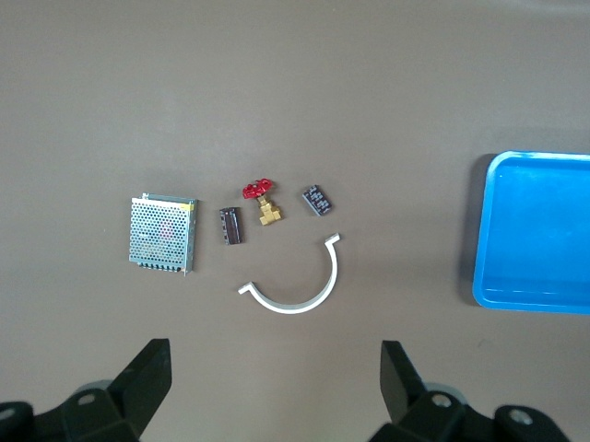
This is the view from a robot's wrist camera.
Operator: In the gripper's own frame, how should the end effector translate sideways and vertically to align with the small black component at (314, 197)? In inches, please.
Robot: You'd move 1.5 in right and 2.7 in up.
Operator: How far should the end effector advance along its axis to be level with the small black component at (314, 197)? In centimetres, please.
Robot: About 44.0 cm along the axis.
